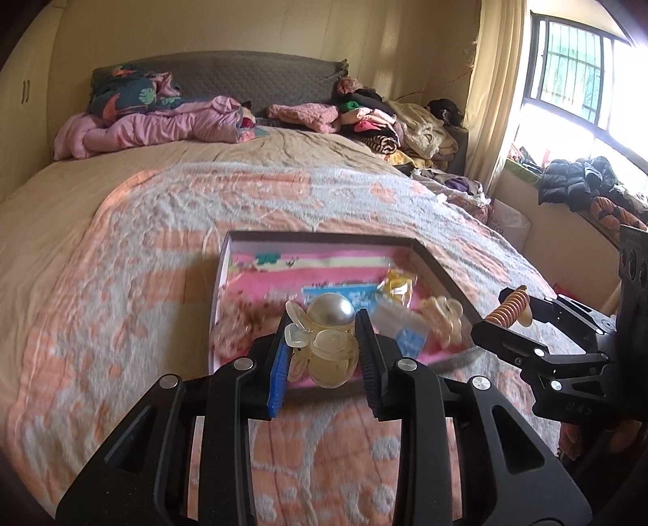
* **the shallow dark-rimmed box @ (435,263) distance to camera:** 35.4cm
* **the pearl hair clip @ (329,324) camera range:** 10.8cm
* **depth reading for the surface at (322,454):** 15.2cm
* **depth to the surface at (296,411):** 18.2cm
* **the surface at (356,404) z-depth:** 19.4cm
* **the surface at (515,188) distance to camera:** 134.5cm
* **depth to the surface at (368,119):** 144.5cm
* **estimated 3D distance, the shallow dark-rimmed box @ (435,263) to the surface at (356,404):** 24.6cm
